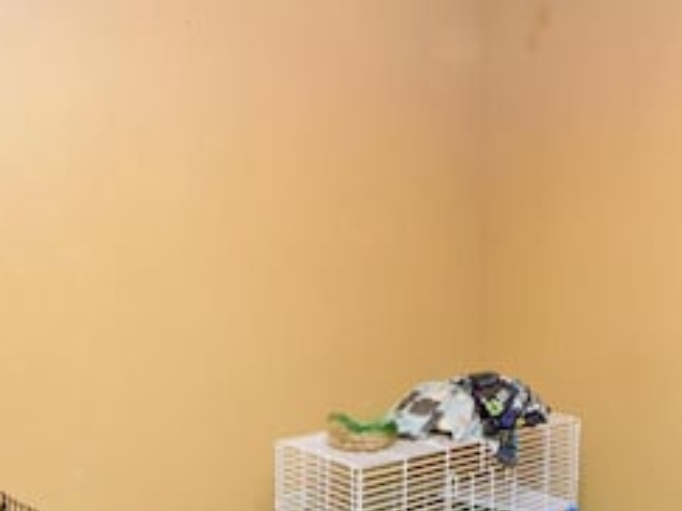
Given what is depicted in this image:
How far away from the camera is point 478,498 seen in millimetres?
3327

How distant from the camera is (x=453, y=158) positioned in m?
4.08

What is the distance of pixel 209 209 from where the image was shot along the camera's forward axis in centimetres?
335

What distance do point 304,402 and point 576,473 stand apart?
3.65 feet

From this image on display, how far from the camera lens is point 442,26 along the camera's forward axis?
13.2 ft

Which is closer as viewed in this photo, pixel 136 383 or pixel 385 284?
pixel 136 383

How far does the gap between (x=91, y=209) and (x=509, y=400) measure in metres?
1.59

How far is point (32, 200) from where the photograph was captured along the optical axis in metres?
2.97

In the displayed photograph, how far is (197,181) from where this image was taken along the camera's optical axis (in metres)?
3.32

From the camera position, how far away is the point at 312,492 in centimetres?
327

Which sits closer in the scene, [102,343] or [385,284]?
[102,343]

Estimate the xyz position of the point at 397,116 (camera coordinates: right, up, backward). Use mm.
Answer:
(243, 581, -3875)

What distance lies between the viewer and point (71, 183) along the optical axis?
304 centimetres

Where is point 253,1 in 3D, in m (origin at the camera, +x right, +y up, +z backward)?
(-0.31, 0.93, -3.42)

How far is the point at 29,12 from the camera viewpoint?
293 cm

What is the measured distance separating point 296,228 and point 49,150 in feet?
3.18

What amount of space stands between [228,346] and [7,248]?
2.80 feet

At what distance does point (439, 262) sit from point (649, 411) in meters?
1.08

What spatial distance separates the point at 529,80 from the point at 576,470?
5.43 feet

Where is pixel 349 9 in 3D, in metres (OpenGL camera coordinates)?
(0.04, 0.98, -3.70)
